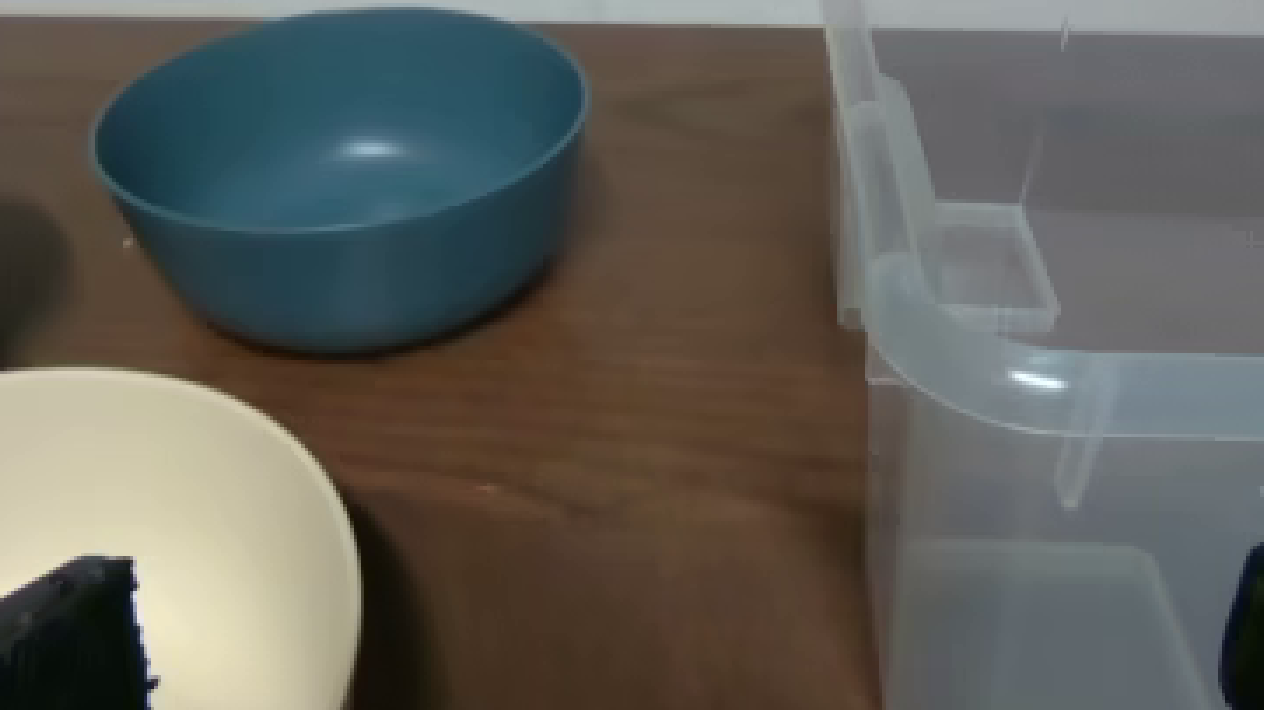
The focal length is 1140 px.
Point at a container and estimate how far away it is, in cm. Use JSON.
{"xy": [1181, 71], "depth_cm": 40.7}
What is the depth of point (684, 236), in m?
0.44
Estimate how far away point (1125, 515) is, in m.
0.19
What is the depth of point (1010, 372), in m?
0.17
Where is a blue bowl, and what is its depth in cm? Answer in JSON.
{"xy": [341, 152], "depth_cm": 46.9}
